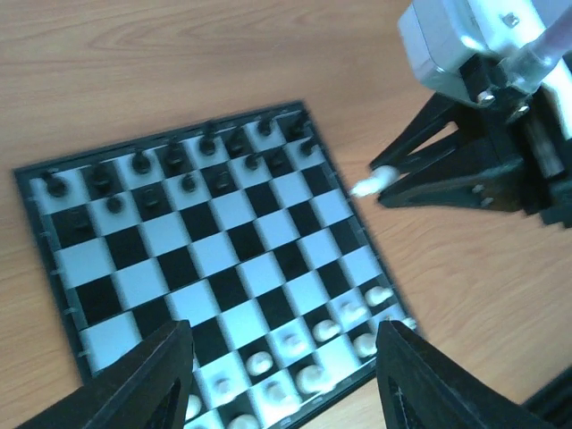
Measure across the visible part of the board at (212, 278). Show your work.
Actual size: about 27.3 cm
Endpoints: (66, 328), (365, 227)
Size in pixels = sqrt((365 - 66)^2 + (328 - 227)^2) = 316 px
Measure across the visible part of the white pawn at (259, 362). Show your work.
Actual size: about 2.1 cm
Endpoints: (247, 369), (271, 357)
Size in pixels = sqrt((271 - 247)^2 + (369 - 357)^2) = 27 px
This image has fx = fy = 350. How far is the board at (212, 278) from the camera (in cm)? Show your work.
Distance from the camera = focal length * actual size / size in pixels = 350 * 27.3 / 316 = 30.2 cm
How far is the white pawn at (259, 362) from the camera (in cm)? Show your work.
Distance from the camera = focal length * actual size / size in pixels = 350 * 2.1 / 27 = 27.2 cm
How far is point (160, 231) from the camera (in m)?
0.296
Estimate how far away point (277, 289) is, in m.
0.310
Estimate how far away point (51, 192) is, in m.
0.277
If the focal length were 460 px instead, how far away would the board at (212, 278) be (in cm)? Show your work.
Distance from the camera = focal length * actual size / size in pixels = 460 * 27.3 / 316 = 39.7 cm
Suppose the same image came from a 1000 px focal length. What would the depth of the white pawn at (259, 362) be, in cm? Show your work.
Distance from the camera = focal length * actual size / size in pixels = 1000 * 2.1 / 27 = 77.8 cm
